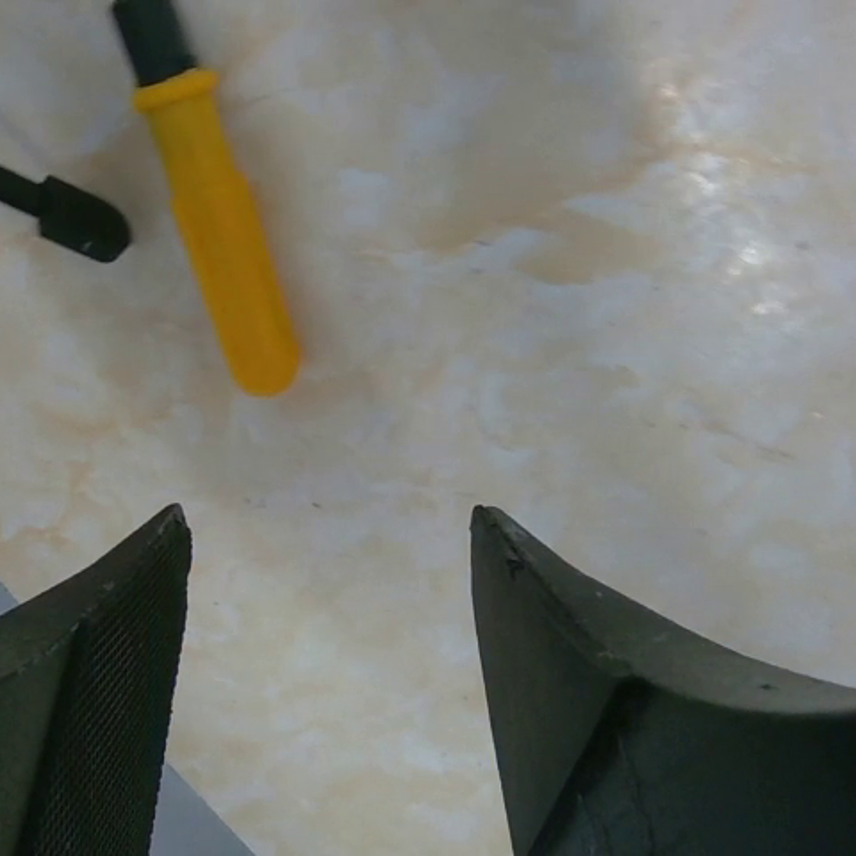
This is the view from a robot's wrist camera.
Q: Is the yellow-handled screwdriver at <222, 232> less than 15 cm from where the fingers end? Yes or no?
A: yes
